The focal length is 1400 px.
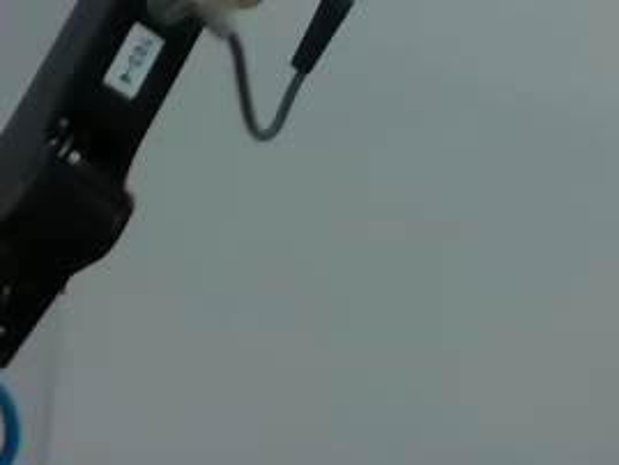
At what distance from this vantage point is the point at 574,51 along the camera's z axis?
0.882m

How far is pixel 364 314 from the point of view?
0.889 m

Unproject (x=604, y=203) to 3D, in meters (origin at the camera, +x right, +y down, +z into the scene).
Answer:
(0.179, -0.018, 0.884)

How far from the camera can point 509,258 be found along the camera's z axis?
2.904 feet

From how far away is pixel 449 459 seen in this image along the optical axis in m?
0.887

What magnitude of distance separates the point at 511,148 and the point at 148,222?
23.3 cm

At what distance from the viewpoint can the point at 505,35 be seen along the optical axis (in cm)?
88.2

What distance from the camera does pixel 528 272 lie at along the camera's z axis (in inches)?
34.84

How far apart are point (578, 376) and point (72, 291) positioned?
0.321 meters

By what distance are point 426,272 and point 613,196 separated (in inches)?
4.78

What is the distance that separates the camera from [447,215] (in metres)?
0.886

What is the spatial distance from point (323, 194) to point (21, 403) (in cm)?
23.1

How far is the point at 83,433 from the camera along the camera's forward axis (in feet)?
2.963

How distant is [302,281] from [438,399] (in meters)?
0.110

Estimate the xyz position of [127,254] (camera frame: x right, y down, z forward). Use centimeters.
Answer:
(-11.7, 1.4, 90.0)

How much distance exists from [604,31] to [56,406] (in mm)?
418

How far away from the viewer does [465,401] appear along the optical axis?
88.7 cm

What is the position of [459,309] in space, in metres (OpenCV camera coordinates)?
(0.092, 0.048, 0.886)
